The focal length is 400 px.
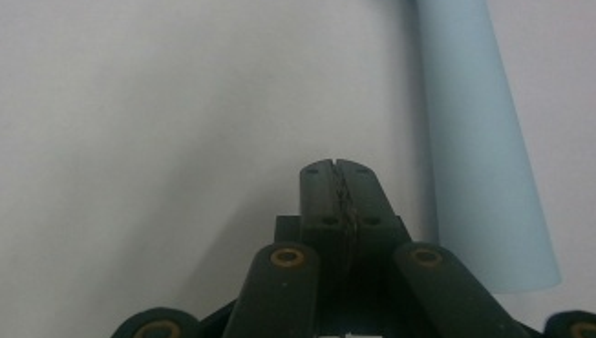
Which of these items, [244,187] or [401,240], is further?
[244,187]

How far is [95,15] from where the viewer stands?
5.60 inches

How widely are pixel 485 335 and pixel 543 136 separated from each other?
0.11 meters

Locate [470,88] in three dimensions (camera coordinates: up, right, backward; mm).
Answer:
(26, 55, -127)

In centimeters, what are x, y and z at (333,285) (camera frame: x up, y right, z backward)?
(-2.3, 0.7, -7.9)

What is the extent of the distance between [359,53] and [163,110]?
71 millimetres

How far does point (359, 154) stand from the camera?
0.453 ft

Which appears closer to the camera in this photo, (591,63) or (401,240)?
(401,240)

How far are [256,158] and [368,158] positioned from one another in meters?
0.04

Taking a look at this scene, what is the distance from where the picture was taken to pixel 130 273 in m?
0.13

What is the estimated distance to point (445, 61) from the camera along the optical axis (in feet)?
0.43

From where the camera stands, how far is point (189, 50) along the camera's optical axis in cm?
14.1

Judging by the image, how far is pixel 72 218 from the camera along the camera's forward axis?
0.14 meters

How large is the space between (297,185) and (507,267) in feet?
0.23

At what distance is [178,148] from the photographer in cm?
13.7

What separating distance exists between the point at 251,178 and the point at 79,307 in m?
0.07

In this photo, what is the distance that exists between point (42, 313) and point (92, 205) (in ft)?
0.13

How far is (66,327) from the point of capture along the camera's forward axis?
0.428 ft

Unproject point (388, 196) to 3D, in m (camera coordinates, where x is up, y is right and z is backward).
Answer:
(-0.009, 0.031, -0.136)

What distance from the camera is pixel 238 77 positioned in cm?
14.0
